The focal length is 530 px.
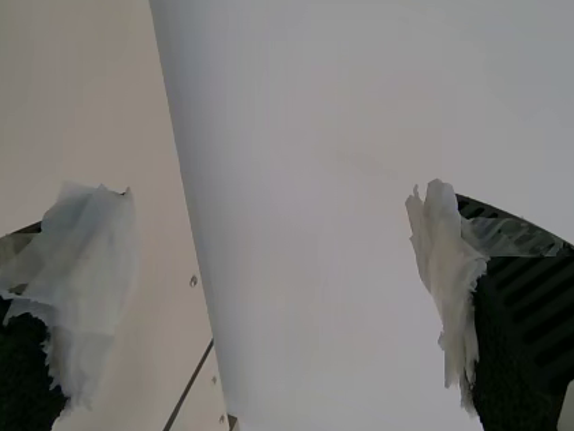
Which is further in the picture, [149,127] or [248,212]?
[248,212]

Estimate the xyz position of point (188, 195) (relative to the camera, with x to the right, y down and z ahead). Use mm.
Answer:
(-120, -25, 661)

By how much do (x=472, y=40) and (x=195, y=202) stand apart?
1.251 feet

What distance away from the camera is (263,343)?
2.609ft

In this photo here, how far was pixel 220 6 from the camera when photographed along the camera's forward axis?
476 millimetres

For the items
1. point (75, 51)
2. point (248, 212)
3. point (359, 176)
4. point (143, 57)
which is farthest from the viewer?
point (248, 212)

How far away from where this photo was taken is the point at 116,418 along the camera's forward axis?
1.901 feet

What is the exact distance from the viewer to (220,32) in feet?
1.624

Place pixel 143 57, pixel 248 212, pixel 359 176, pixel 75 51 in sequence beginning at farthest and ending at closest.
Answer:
pixel 248 212, pixel 359 176, pixel 143 57, pixel 75 51

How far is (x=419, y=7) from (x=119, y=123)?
26.8cm

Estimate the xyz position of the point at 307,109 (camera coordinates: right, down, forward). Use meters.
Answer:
(0.021, -0.105, 0.521)

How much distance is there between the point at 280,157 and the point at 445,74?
202 mm

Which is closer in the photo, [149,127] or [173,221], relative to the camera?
[149,127]

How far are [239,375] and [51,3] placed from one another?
66.5cm

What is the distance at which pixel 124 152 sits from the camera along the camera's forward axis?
476 mm

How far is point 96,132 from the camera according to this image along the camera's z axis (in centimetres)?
42.9

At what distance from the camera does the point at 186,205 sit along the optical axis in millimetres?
620

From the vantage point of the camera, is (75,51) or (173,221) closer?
(75,51)

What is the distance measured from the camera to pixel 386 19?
43.4cm

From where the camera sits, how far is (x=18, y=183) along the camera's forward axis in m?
0.369

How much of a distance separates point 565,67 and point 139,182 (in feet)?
1.277

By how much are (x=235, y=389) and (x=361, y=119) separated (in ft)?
1.899

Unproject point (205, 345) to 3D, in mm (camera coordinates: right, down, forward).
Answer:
(-114, 182, 762)
